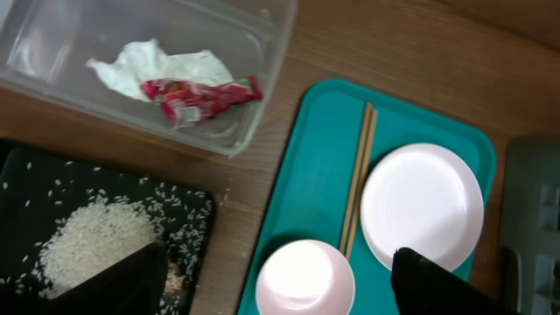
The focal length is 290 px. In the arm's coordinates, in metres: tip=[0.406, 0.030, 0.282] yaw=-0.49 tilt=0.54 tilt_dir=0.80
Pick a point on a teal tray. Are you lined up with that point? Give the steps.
Teal tray: pixel (310, 193)
Where the gripper would land: (244, 197)
Gap right in the picture: about 0.088 m
Gap up in the picture: about 0.005 m
Picture right, in the arm's axes = (cos(yaw), sin(yaw)) = (cos(-0.49), sin(-0.49)) = (0.882, -0.471)
Picture up, in the arm's axes = (-sin(yaw), cos(yaw)) = (0.471, 0.882)
Move = gap right * picture right + gap up * picture up = 0.088 * (0.882, -0.471) + 0.005 * (0.471, 0.882) = (0.080, -0.037) m
New position = tip + move = (0.406, 0.030) + (0.080, -0.037) = (0.486, -0.007) m
Length of the move = sqrt(0.080^2 + (-0.037)^2) = 0.088 m
Lined up (within 0.02 m)? 0.088 >= 0.02, so no
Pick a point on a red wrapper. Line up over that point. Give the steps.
Red wrapper: pixel (191, 101)
Where the gripper would land: (244, 197)
Gap right in the picture: about -0.064 m
Gap up in the picture: about 0.111 m
Picture right, in the arm's axes = (cos(yaw), sin(yaw)) = (cos(-0.49), sin(-0.49)) = (0.882, -0.471)
Picture up, in the arm's axes = (-sin(yaw), cos(yaw)) = (0.471, 0.882)
Move = gap right * picture right + gap up * picture up = -0.064 * (0.882, -0.471) + 0.111 * (0.471, 0.882) = (-0.004, 0.128) m
New position = tip + move = (0.406, 0.030) + (-0.004, 0.128) = (0.402, 0.158) m
Length of the move = sqrt((-0.004)^2 + 0.128^2) = 0.128 m
Already lined up (within 0.02 m)? 0.128 >= 0.02, so no
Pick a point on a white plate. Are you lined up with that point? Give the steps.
White plate: pixel (423, 205)
Where the gripper would land: (244, 197)
Gap right in the picture: about 0.254 m
Gap up in the picture: about -0.012 m
Picture right, in the arm's axes = (cos(yaw), sin(yaw)) = (cos(-0.49), sin(-0.49)) = (0.882, -0.471)
Picture up, in the arm's axes = (-sin(yaw), cos(yaw)) = (0.471, 0.882)
Move = gap right * picture right + gap up * picture up = 0.254 * (0.882, -0.471) + (-0.012) * (0.471, 0.882) = (0.218, -0.130) m
New position = tip + move = (0.406, 0.030) + (0.218, -0.130) = (0.624, -0.100) m
Length of the move = sqrt(0.218^2 + (-0.130)^2) = 0.254 m
Lined up (within 0.02 m)? 0.254 >= 0.02, so no
